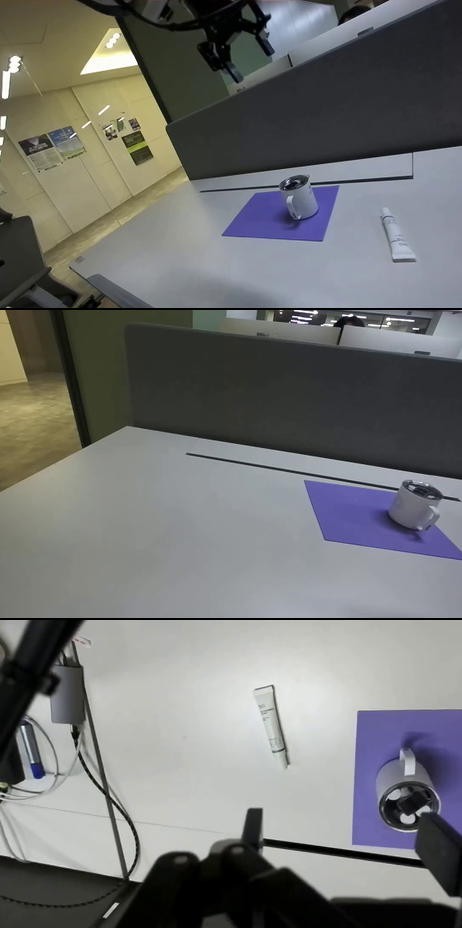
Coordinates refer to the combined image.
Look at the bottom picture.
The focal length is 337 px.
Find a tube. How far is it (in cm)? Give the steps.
Pixel: (270, 718)
Endpoints: (263, 686), (278, 764)
Apparent span = √((278 - 263)² + (764 - 686)²) = 79 px
Actual span ≈ 13.3 cm
Distance from the camera = focal length · actual span / apparent span = 337 · 13.3 / 79 = 56.7 cm
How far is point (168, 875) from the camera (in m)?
0.104
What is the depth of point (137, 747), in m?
0.661
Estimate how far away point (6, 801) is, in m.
0.797
